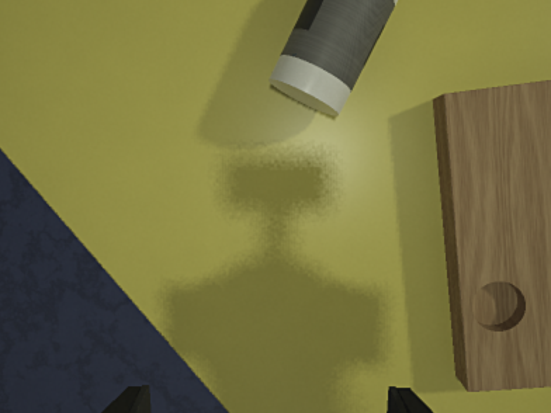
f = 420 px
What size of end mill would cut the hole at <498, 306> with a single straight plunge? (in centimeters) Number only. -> 3.2
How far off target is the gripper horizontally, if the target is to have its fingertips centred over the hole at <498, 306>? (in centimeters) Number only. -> 13.2
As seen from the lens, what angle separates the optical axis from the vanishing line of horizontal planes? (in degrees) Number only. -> 83
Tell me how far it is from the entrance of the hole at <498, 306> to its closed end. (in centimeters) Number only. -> 1.0
